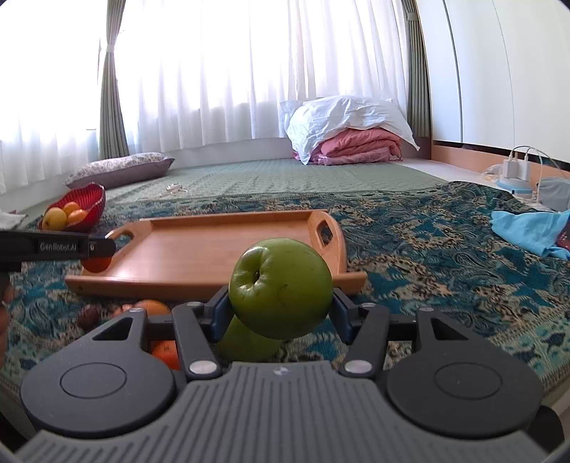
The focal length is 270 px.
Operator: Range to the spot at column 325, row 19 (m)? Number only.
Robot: 1.4
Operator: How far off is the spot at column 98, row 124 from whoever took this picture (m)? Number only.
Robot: 1.4
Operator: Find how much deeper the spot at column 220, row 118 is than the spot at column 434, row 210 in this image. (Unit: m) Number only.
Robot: 1.1
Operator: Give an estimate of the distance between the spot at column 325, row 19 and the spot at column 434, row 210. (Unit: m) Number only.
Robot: 1.7
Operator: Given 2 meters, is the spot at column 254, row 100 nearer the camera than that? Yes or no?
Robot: Yes
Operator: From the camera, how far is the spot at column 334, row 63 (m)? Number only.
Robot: 1.6
